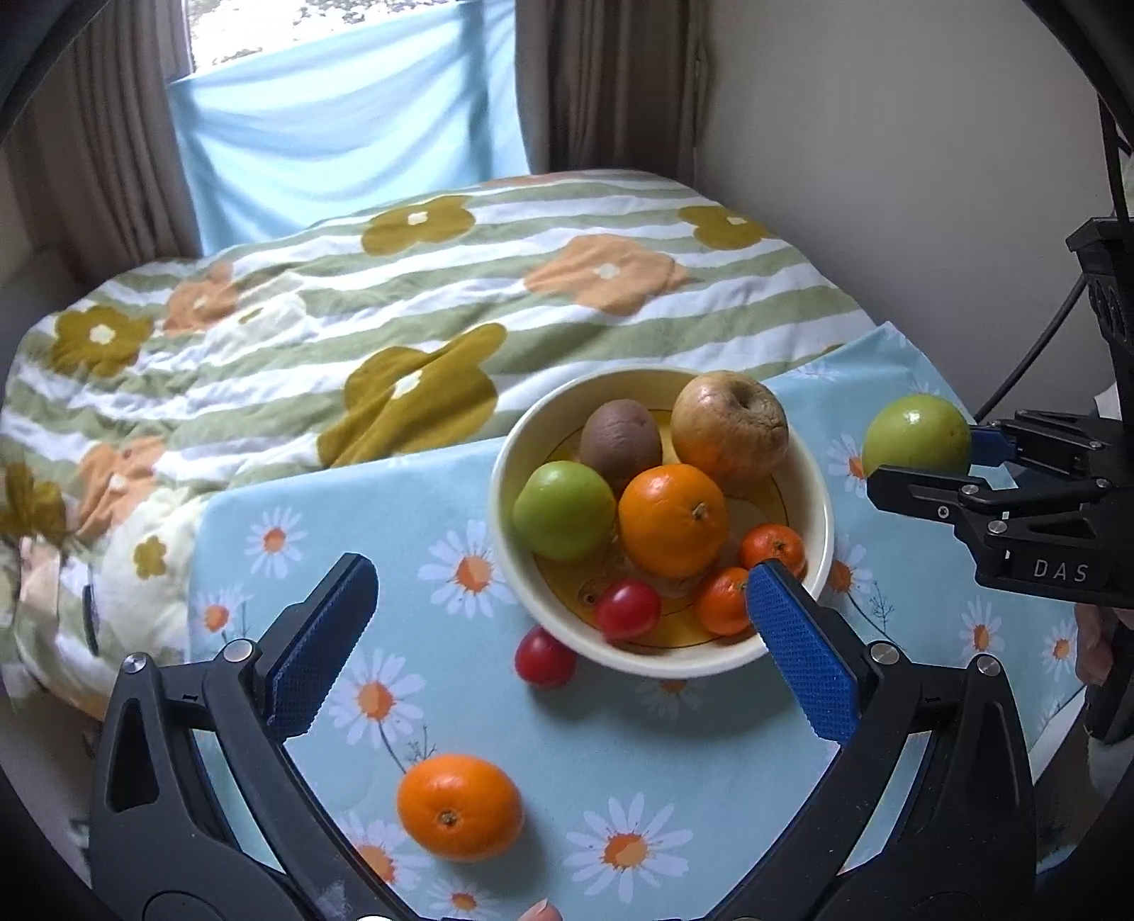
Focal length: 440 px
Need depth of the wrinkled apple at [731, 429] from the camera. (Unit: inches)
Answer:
8.7 inches
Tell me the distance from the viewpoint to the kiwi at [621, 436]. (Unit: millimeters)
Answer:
247 millimeters
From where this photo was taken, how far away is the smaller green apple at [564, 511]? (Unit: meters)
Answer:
0.209 meters
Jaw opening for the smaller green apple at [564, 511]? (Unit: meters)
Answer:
0.052 meters
